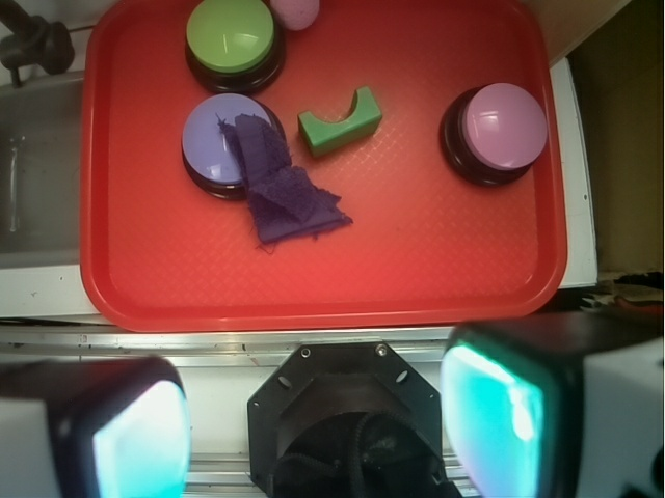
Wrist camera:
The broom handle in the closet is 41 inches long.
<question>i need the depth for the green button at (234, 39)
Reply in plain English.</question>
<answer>About 268 mm.</answer>
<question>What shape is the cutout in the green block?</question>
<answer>The cutout is a rounded, semicircular curve.</answer>
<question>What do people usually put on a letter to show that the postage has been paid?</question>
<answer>People usually put a stamp on it.</answer>
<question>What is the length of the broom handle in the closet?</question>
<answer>The broom handle is 41 inches long.</answer>
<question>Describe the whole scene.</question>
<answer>A red tray holds green, lavender and pink push buttons, a green block, a dark purple piece of cloth and part of a pink ball at the far edge. The cloth lies partly over the lavender button. Parts of the gripper show along the bottom, and a grey basin with a tap is on the left.</answer>
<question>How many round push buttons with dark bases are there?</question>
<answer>Three buttons</answer>
